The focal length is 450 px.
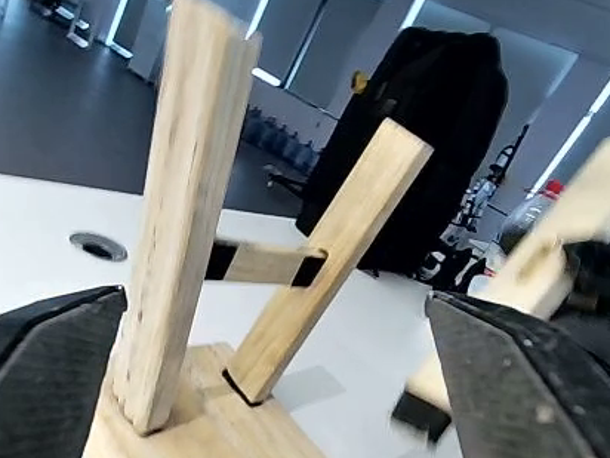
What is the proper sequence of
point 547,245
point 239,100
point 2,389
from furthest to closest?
point 547,245 → point 239,100 → point 2,389

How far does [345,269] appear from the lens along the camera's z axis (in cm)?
32.0

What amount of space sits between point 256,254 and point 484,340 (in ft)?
0.669

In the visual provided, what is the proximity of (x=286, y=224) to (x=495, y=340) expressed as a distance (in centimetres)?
87.7

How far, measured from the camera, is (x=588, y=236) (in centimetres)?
26.6

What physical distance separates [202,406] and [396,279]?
0.784 metres

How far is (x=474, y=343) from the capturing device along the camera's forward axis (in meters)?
0.077

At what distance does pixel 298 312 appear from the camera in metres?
0.324

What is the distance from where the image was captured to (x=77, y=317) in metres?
0.078

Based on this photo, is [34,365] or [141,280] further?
[141,280]

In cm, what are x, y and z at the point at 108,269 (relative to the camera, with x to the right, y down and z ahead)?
(-19.5, 4.0, 43.6)

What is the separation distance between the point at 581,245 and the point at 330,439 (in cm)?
24.7

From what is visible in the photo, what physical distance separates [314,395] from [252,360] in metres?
0.117

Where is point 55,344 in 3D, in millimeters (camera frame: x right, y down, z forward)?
(-40, 19, 69)

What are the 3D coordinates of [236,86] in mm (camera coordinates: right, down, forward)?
(-29, -60, 198)

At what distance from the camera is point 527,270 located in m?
0.279

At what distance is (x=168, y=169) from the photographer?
0.214m

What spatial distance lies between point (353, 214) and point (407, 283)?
0.754 metres

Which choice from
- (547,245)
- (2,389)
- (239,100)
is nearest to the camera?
(2,389)

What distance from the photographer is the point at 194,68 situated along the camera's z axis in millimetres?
195

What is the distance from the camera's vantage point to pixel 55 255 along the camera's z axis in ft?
1.337
